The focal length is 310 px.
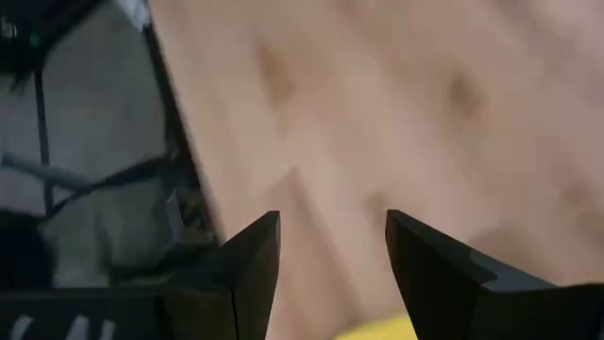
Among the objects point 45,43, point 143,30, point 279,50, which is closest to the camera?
point 279,50

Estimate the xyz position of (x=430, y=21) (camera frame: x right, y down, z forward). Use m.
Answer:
(0.113, -0.134, 0.273)

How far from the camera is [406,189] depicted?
0.796ft

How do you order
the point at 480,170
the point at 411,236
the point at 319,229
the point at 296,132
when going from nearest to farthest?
the point at 411,236
the point at 480,170
the point at 319,229
the point at 296,132

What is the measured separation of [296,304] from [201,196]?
14.3cm

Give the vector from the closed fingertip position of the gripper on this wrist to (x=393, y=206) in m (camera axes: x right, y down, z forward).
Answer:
(0.059, 0.010, 0.134)

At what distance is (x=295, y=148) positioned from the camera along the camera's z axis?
28.9cm

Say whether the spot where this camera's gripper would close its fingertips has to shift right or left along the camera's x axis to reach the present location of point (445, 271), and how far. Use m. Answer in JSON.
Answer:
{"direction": "right", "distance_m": 0.021}

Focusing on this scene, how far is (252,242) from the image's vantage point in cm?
7.8

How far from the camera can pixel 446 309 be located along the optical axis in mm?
68

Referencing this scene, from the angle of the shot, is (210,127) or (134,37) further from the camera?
(134,37)

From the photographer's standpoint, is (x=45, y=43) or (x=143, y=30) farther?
(x=45, y=43)

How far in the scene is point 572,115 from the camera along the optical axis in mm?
215

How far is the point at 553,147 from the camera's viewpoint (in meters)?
0.21

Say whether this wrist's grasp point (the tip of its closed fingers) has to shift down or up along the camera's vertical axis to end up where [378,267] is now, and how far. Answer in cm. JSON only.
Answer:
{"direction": "down", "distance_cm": 5.6}

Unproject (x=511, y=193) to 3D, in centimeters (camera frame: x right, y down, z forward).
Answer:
(14.6, 1.6, 21.6)

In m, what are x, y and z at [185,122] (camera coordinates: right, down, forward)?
(-0.136, -0.056, 0.349)

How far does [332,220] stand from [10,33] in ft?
1.97

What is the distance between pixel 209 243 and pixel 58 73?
438mm

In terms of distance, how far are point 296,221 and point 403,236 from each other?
0.607 ft

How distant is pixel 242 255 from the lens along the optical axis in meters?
0.07

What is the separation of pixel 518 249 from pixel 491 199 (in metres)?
0.04

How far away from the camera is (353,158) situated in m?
0.27

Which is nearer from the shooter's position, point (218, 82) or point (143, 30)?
point (218, 82)

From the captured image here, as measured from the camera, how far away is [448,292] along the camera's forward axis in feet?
0.22

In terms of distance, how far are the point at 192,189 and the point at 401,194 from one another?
20.6cm

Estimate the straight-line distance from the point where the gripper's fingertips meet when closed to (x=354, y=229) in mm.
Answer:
146
